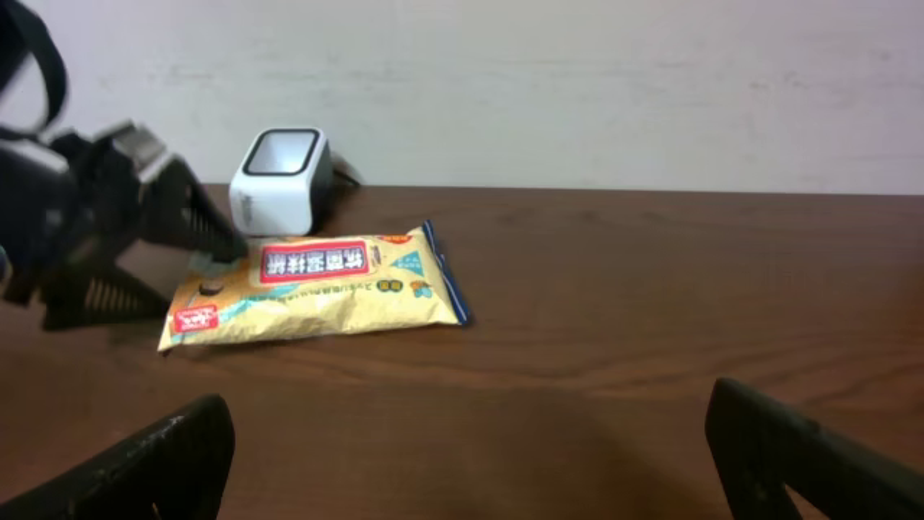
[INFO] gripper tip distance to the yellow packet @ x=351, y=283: 28.5 centimeters.
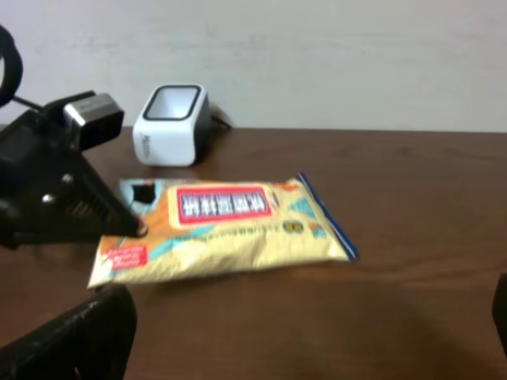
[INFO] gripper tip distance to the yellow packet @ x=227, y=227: 22.1 centimeters.
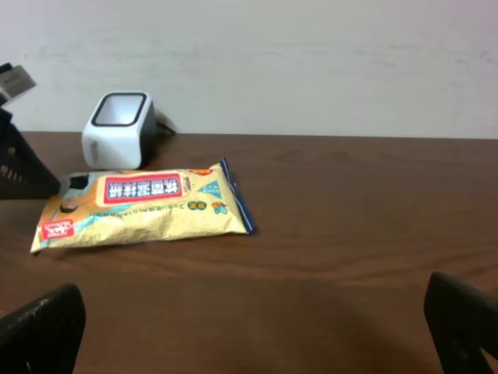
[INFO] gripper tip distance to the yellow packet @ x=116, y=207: 29.3 centimeters.
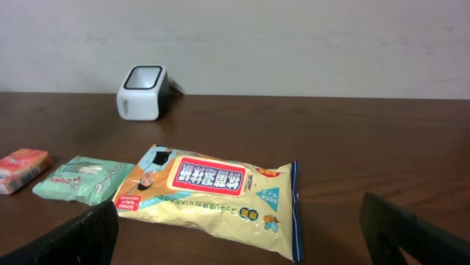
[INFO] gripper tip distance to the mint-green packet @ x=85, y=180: 28.3 centimeters.
